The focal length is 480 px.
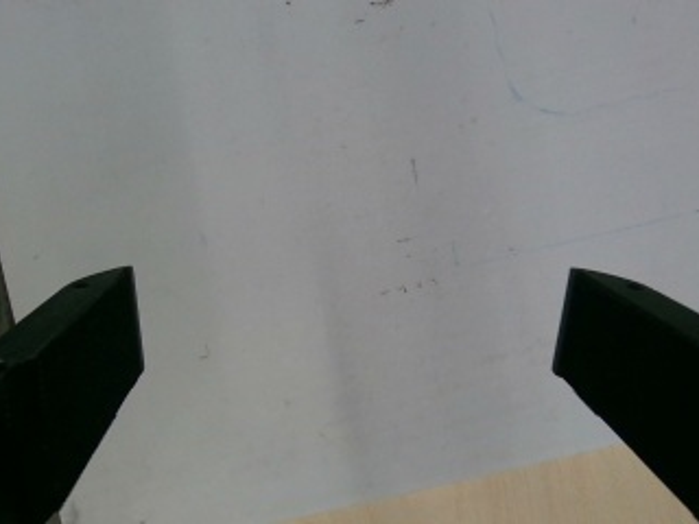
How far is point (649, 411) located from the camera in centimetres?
8.2

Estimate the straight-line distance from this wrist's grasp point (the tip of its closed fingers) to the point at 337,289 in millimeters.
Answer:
157

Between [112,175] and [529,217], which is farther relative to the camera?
[529,217]

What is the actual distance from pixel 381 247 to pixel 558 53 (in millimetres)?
152

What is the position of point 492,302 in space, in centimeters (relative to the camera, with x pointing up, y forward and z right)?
(-2.3, 28.1, 8.1)

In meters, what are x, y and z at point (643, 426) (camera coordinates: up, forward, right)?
(-0.027, 0.084, 0.049)

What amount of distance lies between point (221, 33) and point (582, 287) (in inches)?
9.46

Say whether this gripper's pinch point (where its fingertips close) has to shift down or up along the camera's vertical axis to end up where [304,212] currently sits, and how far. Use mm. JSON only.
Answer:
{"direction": "up", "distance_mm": 34}

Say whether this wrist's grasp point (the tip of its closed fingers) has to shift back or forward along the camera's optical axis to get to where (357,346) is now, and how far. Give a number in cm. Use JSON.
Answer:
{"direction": "forward", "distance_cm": 15.8}

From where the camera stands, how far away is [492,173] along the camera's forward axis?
281mm

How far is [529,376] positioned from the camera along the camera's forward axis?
0.932 ft

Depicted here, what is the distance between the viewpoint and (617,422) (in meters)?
0.09

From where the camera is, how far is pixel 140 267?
0.26 m

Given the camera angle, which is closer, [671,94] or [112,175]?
[112,175]

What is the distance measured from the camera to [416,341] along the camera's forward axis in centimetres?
27.5

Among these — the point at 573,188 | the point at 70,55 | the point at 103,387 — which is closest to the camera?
the point at 103,387

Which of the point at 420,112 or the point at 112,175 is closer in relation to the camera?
the point at 112,175

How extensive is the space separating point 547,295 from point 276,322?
0.16 m

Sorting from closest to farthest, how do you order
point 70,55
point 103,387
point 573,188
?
point 103,387 < point 70,55 < point 573,188

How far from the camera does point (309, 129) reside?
266 millimetres

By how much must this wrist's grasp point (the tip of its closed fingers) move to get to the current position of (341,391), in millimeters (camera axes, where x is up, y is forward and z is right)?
(-67, 157, -2)

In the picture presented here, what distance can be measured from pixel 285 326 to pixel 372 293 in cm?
5.3

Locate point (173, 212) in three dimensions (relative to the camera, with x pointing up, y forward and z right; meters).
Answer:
(0.027, 0.257, -0.098)

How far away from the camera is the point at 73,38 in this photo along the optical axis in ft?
0.81

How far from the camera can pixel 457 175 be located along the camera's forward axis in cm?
27.8

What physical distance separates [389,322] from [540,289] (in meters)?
0.09

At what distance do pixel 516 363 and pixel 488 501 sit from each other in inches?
3.22
